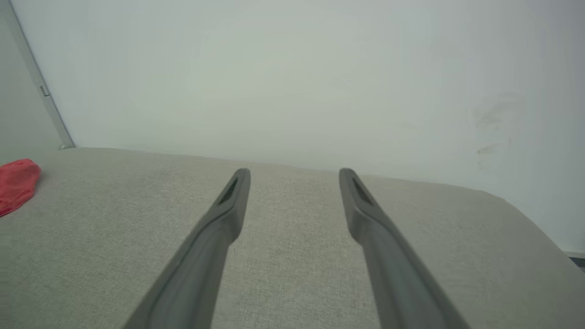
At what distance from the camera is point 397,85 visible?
0.540 m

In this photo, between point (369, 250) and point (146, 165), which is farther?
point (146, 165)

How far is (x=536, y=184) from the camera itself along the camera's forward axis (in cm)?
57.8

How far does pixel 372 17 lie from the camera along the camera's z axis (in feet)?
1.596

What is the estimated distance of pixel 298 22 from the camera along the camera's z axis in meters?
0.518

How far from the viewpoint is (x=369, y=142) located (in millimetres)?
618

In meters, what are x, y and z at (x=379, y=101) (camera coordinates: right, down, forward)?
(0.227, -0.156, 0.565)

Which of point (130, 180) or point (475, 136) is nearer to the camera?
point (130, 180)

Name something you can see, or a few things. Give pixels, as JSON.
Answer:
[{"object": "garment", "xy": [16, 183]}]

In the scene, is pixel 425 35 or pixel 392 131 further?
pixel 392 131

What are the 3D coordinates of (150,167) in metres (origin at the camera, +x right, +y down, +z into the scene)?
(-0.298, 0.012, 0.467)

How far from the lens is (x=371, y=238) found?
0.242 feet

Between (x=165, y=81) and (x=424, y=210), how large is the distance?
0.735 m

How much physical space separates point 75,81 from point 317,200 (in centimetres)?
90.3

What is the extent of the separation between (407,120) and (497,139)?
23.6 centimetres

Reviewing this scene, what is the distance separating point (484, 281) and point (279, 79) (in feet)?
1.827

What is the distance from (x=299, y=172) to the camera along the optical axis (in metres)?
0.475

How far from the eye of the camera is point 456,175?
0.612 metres
